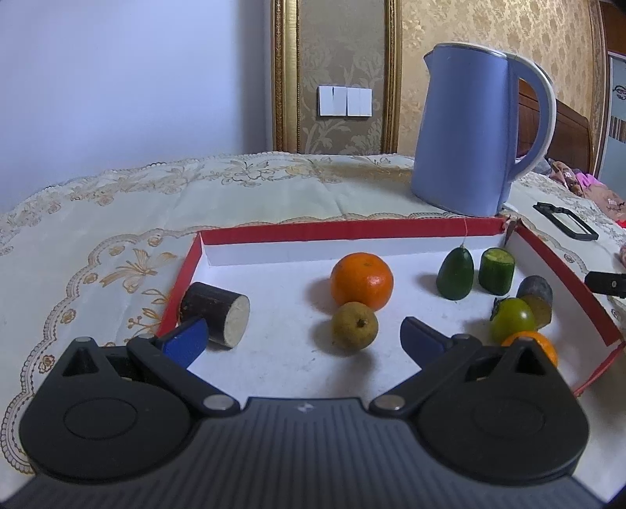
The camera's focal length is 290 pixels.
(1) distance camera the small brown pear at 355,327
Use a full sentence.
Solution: The small brown pear at 355,327 appears at a camera distance of 159 mm.
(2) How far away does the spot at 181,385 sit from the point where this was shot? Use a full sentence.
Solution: The spot at 181,385 lies at roughly 65 mm from the camera.
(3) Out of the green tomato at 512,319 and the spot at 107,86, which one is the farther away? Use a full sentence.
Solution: From the camera's viewpoint, the farther of the green tomato at 512,319 and the spot at 107,86 is the spot at 107,86.
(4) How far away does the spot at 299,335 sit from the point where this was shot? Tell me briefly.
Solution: The depth of the spot at 299,335 is 181 mm.
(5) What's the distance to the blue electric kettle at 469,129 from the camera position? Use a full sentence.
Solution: The estimated depth of the blue electric kettle at 469,129 from the camera is 298 mm.
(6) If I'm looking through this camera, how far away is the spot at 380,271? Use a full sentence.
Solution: The spot at 380,271 appears at a camera distance of 187 mm.
